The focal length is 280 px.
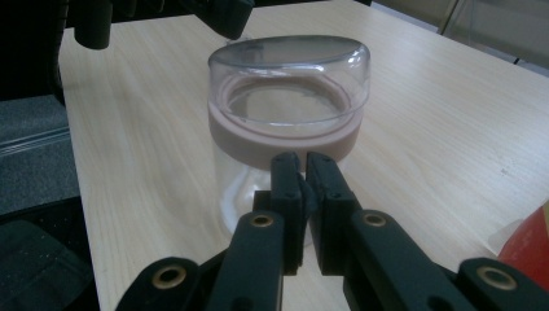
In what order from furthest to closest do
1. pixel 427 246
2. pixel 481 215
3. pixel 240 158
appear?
pixel 481 215, pixel 427 246, pixel 240 158

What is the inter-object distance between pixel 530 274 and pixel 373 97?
9.35 inches

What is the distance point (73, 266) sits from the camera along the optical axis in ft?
0.870

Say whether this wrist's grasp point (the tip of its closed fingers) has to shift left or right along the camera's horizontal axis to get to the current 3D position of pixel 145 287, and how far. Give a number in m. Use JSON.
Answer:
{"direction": "left", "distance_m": 0.033}

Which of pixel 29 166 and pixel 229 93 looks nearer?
pixel 229 93

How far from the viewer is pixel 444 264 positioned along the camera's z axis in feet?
0.594

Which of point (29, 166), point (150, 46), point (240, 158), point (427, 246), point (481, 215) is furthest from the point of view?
point (29, 166)

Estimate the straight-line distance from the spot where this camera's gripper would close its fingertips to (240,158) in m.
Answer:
0.028

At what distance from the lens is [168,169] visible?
0.749 ft

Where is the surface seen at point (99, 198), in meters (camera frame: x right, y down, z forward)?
(-0.126, 0.031, 0.201)

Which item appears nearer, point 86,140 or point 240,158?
point 240,158

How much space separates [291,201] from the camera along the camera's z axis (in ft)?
0.239

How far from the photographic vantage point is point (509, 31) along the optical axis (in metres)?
1.486

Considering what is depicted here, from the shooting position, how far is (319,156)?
0.099 m

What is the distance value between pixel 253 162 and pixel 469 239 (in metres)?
0.172

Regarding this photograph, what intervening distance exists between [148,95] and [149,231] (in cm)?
17.5

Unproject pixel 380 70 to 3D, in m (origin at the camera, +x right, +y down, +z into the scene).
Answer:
(0.148, -0.119, 0.392)

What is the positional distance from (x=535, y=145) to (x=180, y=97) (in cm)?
37.3

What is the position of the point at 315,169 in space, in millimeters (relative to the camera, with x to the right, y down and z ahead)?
(13, 4, 90)

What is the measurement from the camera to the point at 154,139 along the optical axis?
254 mm

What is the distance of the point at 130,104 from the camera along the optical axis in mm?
290

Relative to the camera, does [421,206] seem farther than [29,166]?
No

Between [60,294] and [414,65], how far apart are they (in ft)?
1.645

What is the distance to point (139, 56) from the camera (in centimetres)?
37.0

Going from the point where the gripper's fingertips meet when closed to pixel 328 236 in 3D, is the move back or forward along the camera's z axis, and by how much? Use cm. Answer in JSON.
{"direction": "back", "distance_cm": 3.8}

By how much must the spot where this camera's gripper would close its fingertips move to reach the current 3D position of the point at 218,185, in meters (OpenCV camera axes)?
(-0.050, 0.016, 0.098)

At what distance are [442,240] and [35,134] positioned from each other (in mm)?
1532
